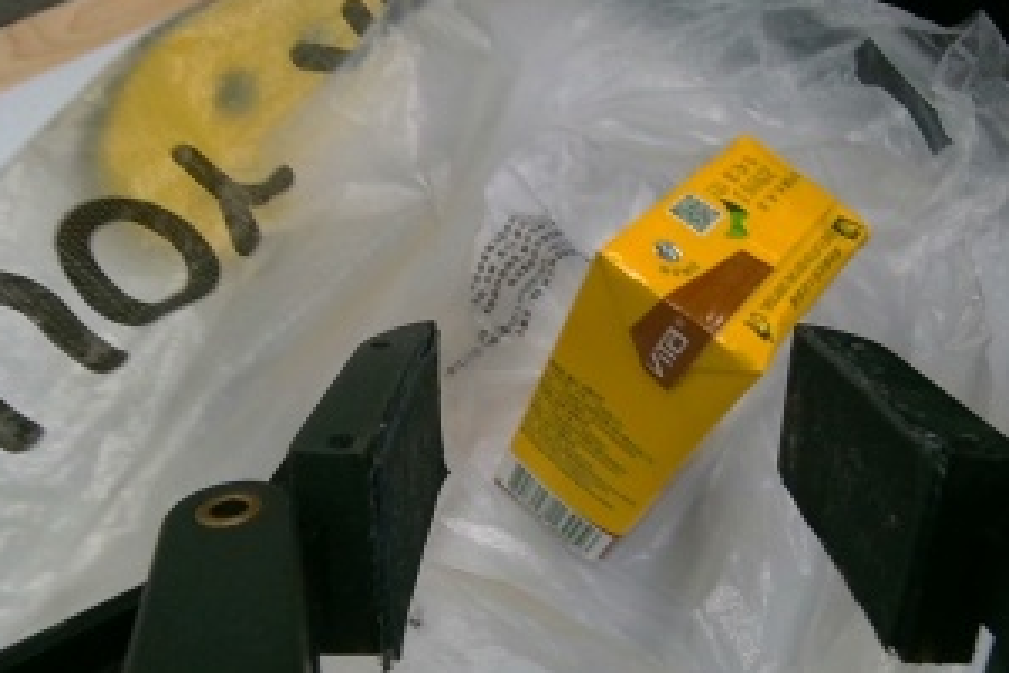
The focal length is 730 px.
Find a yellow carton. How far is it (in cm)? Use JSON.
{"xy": [707, 277], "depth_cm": 14.6}
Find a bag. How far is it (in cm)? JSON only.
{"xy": [166, 375], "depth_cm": 22.7}
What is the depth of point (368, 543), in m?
0.074
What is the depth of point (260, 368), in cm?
23.2
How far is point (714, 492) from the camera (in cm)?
24.7
